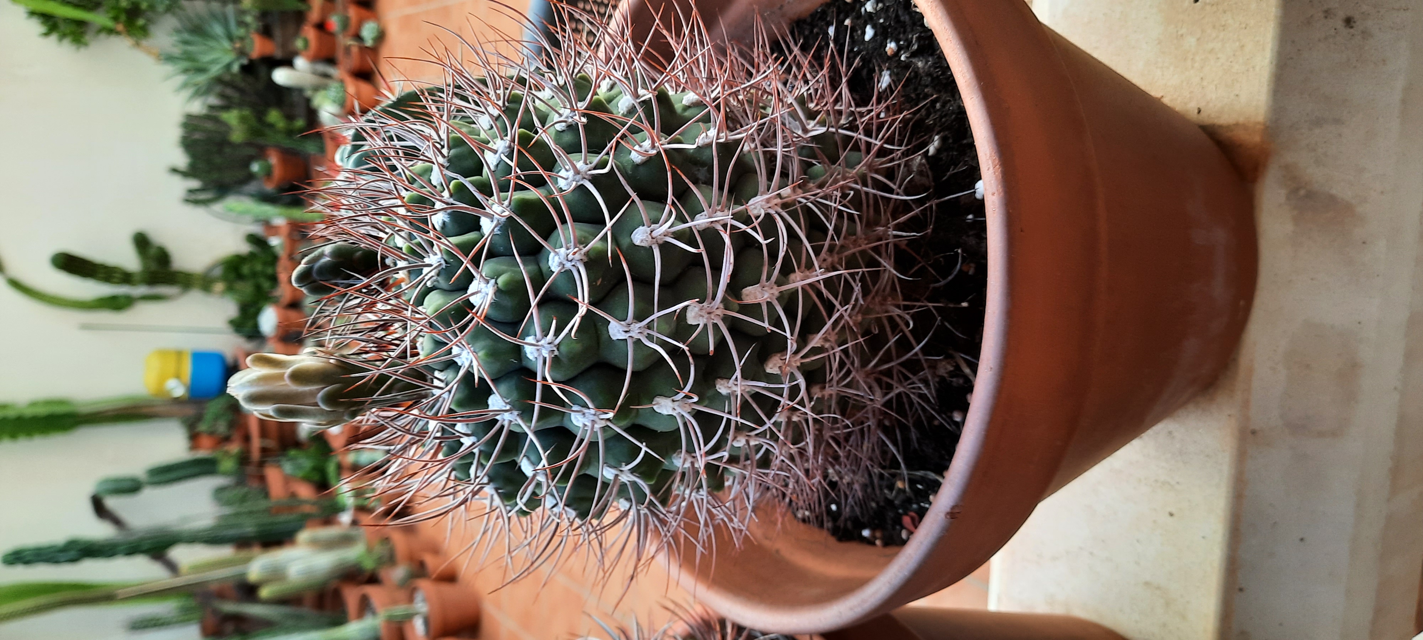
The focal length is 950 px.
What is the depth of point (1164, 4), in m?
0.31
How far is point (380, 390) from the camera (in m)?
0.26
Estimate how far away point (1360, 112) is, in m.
0.28
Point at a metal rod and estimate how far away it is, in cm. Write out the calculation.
Position in the image: (148, 328)
Opposite edges: (80, 326), (231, 330)
Span in pixels = sqrt((231 - 80)^2 + (330 - 326)^2) = 151 px
Real span: about 22.0 cm
Distance from the camera = focal length * real span / span in pixels = 950 * 22.0 / 151 = 138.4 cm
